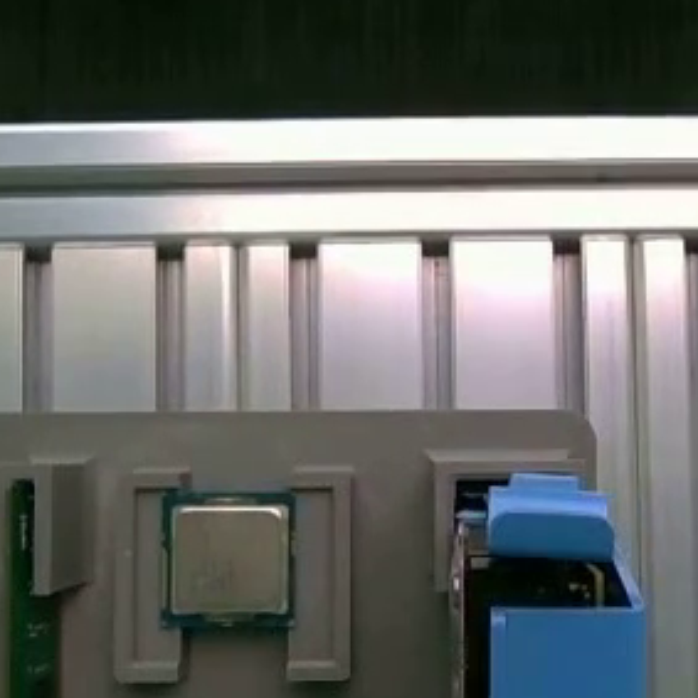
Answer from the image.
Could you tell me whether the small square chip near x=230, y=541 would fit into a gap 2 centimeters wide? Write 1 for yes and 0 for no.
0

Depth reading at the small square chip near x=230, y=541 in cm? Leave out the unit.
27.0

